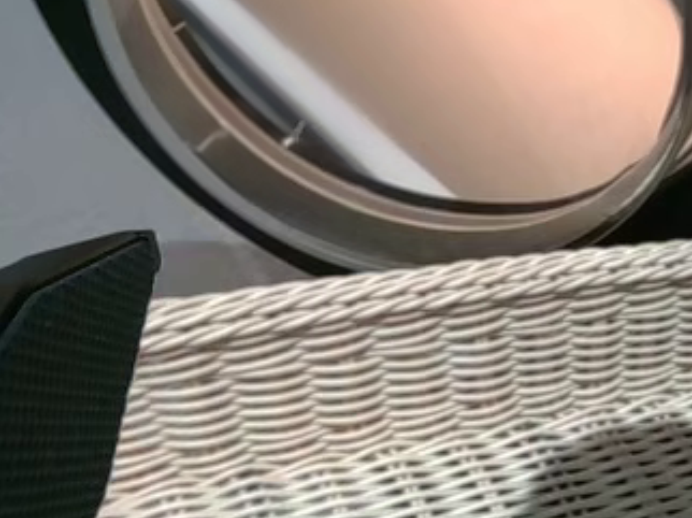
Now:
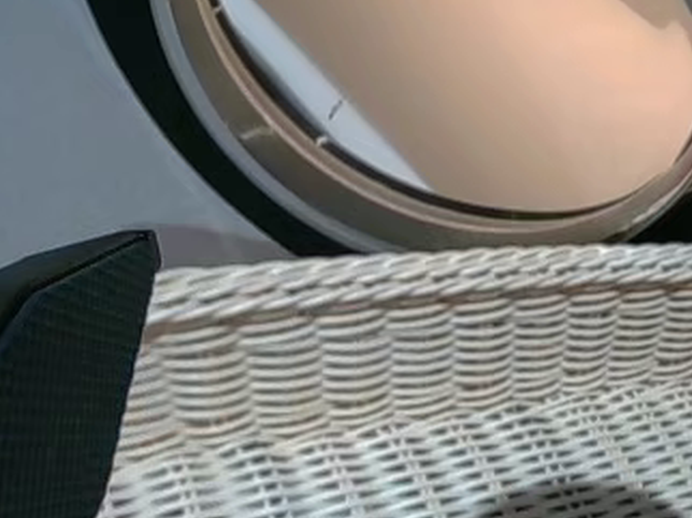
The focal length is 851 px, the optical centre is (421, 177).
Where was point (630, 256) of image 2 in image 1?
[629, 256]
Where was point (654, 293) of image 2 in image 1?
[661, 292]
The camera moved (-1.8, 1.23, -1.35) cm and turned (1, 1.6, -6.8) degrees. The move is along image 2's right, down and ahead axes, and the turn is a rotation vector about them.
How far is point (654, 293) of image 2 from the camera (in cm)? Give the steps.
Match in image 1: (661, 292)
Lens distortion: small
Corrected for the turn = (661, 292) rotated by (-1, -1.6, 6.8) degrees = (620, 332)
Disparity in y = 332 - 293 = 39 px
Pixels from centre = 332 - 177 = 155 px
Depth = (focal length * move down - pixels from centre * move ahead) / disparity = (851 * 1.23 - 155 * (-1.35)) / 39 = (1046.73 - (-209.25)) / 39 = 1255.98 / 39 = 32.2 cm
